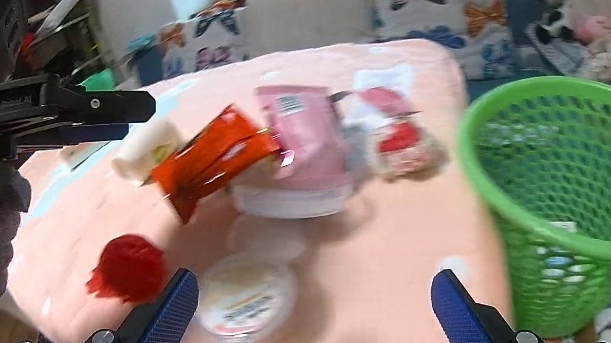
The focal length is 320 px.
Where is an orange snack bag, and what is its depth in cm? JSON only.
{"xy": [230, 145], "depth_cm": 26.4}
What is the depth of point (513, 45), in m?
1.028
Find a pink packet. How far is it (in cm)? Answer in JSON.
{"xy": [301, 119], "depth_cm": 27.0}
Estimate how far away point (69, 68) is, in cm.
143.9
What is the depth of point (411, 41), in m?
0.577
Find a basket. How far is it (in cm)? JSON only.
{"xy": [550, 194], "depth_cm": 37.1}
